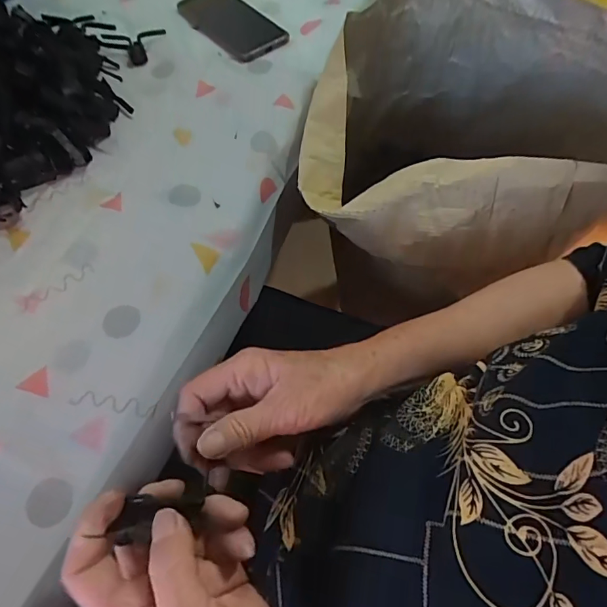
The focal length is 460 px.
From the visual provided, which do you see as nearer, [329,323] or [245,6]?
[329,323]

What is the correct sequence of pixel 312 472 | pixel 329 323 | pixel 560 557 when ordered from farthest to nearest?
1. pixel 329 323
2. pixel 312 472
3. pixel 560 557

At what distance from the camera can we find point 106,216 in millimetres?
446

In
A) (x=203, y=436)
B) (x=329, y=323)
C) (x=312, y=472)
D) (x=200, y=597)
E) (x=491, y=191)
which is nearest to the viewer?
(x=200, y=597)

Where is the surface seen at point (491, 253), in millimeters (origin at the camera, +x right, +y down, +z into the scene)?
(178, -47, 437)

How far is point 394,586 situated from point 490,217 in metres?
0.31

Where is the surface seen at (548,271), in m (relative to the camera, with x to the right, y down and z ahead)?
(0.189, -0.025, 0.358)

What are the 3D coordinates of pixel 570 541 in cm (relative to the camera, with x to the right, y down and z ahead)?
(10.1, 9.0, 17.6)

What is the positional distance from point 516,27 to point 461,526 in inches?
20.82

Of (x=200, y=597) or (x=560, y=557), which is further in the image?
(x=200, y=597)

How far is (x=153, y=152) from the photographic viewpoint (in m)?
0.48

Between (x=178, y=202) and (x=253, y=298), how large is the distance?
0.13 meters

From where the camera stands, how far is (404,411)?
28.2cm

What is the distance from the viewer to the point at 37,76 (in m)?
0.47

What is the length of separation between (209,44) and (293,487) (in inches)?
21.54

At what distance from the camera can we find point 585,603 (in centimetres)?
16.1

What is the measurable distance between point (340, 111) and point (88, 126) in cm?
26.9

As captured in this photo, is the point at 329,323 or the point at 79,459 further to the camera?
the point at 329,323

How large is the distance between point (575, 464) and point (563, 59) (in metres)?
0.48

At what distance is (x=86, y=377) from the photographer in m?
0.36

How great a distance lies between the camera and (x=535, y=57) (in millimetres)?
514

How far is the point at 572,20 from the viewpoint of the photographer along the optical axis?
1.501 feet

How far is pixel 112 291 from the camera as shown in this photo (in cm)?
40.1
